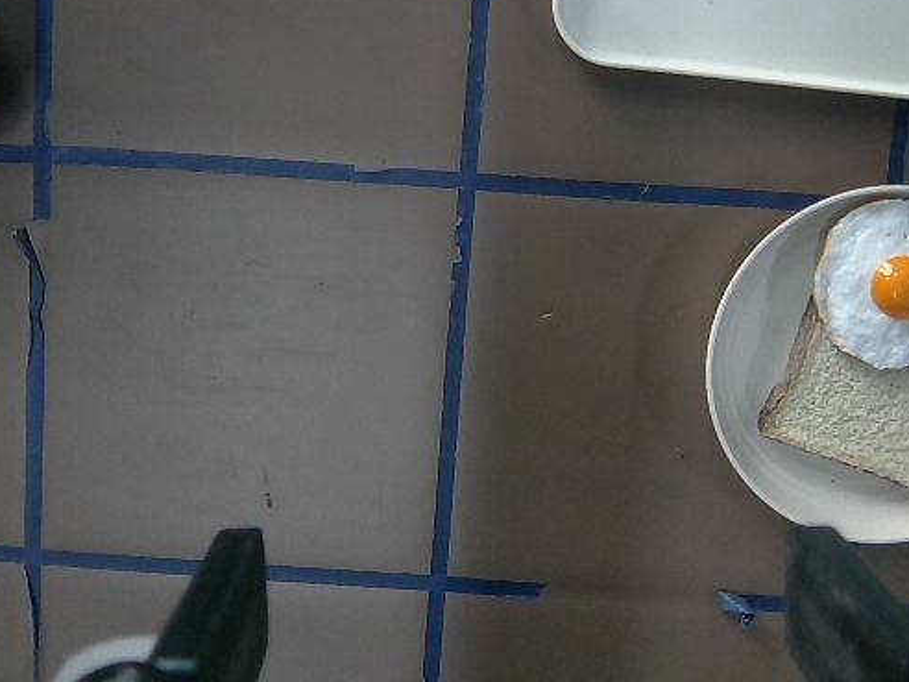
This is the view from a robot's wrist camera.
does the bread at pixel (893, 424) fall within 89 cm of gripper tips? yes
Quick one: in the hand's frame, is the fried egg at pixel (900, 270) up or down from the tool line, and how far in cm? up: 1.1 cm
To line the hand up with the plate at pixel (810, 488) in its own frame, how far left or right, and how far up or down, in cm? right: 19.1 cm and down: 11.7 cm
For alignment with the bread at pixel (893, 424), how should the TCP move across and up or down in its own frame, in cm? right: 23.2 cm and down: 7.7 cm
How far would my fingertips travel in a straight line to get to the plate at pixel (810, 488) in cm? 38.6 cm
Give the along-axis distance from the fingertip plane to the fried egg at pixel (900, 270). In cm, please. 29.2 cm
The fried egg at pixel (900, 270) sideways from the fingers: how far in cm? right: 22.4 cm
